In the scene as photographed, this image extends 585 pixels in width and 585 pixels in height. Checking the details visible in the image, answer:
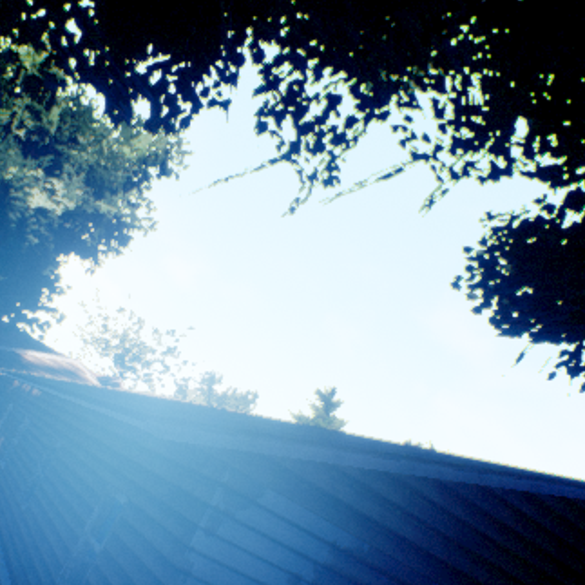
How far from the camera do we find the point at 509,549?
26.2 feet

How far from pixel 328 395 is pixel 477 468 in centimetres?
3146

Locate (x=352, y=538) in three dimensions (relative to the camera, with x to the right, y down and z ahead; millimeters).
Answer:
(688, 2877, 6647)

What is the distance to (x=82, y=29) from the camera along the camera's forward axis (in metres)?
3.42

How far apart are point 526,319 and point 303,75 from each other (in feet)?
42.4

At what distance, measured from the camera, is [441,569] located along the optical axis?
24.0 ft

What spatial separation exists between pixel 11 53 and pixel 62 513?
23.0 feet

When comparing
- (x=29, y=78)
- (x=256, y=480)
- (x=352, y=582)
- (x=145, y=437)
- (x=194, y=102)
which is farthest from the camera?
(x=29, y=78)

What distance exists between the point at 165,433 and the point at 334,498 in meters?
2.49

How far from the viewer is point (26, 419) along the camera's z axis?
16.3m

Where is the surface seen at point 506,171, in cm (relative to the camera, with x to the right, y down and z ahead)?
(348, -195, 1094)

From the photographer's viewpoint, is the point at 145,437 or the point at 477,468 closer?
the point at 477,468

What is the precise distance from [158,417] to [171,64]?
536 centimetres

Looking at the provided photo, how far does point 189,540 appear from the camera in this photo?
18.4ft

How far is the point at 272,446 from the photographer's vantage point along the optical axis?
560cm

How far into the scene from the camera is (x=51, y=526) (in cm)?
910

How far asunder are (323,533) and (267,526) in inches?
29.6

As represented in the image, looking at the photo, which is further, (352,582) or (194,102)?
(194,102)

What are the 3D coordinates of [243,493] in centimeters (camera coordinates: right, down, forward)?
(-52, 214, 595)

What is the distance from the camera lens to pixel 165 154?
45820mm

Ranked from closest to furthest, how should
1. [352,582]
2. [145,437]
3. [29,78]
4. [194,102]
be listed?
[352,582] → [145,437] → [194,102] → [29,78]

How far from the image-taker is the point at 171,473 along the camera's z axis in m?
6.80

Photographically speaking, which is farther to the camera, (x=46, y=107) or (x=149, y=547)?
(x=46, y=107)
